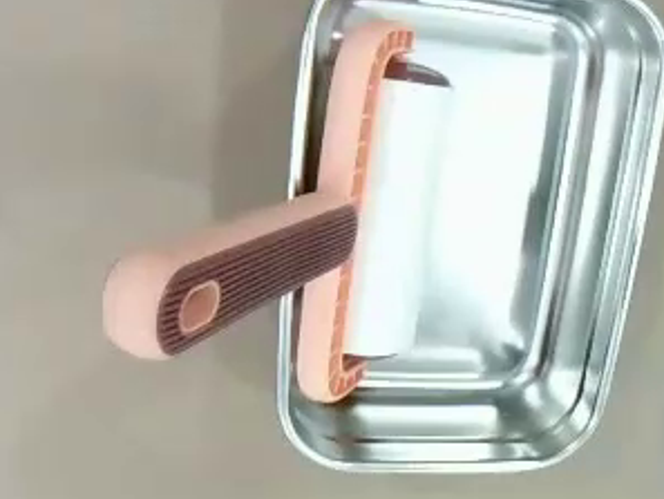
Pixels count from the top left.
the surface at <21, 379> range from camera	33.1 cm
d(the surface at <153, 439>, the surface at <21, 379>)	6.4 cm
depth order the surface at <320, 175> vs the surface at <119, 408> - farther	The surface at <119, 408>
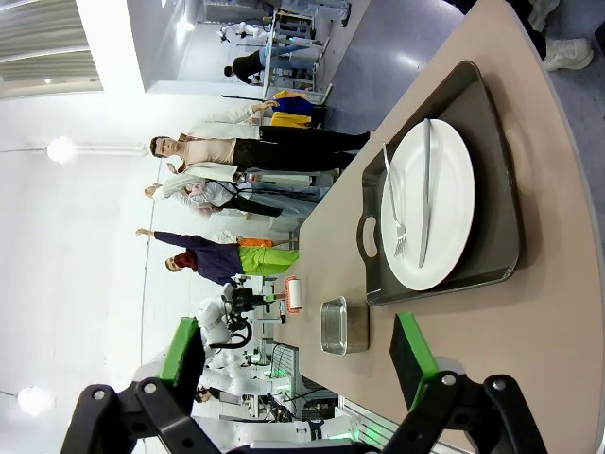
the surface at <314, 42> range from camera	397.4 cm
d(the surface at <478, 312>, the surface at <113, 300>)	573.8 cm
depth order the surface at <433, 33> vs the surface at <478, 312> - farther	The surface at <433, 33>
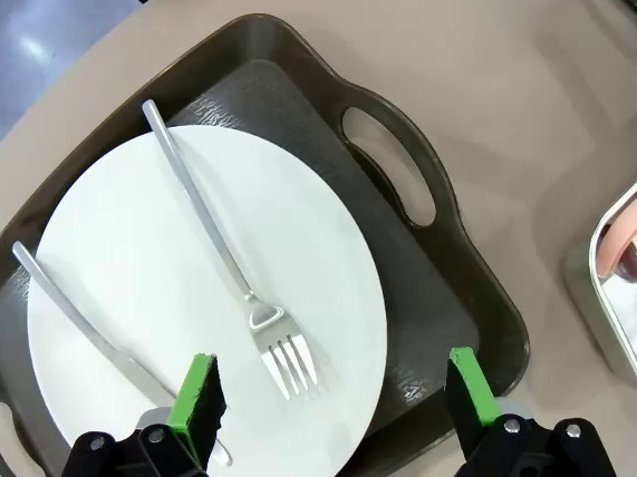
the surface at <163, 39> range from camera	28.6 cm
d(the surface at <568, 350>, the surface at <463, 419>)	15.6 cm
depth order the surface at <463, 419> vs the surface at <465, 266> - farther	The surface at <465, 266>
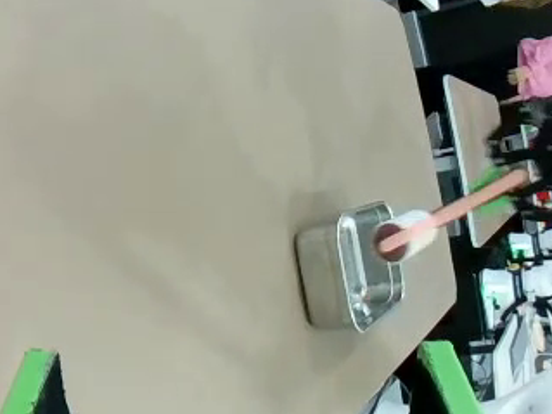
the surface at <452, 84> range from camera	211.5 cm
d(the surface at <30, 116>, the surface at <14, 212>)	6.4 cm
depth order the surface at <499, 288> vs the surface at <30, 116> - farther	The surface at <499, 288>
